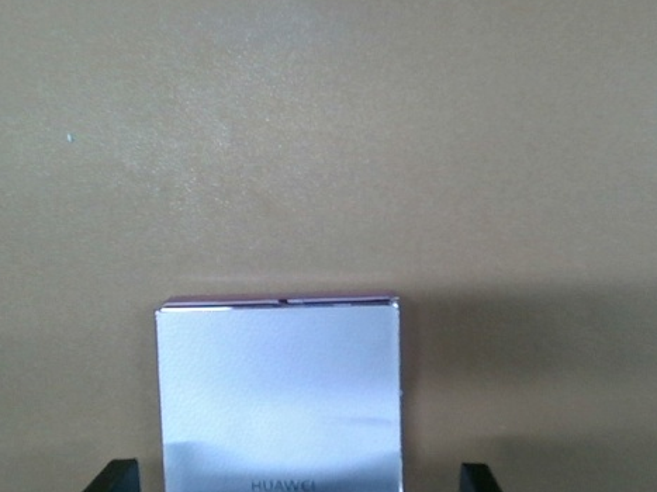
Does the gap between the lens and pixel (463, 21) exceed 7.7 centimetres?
yes
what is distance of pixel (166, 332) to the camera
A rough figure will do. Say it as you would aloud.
sixteen centimetres
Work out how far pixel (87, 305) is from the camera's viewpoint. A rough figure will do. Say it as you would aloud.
eighteen centimetres
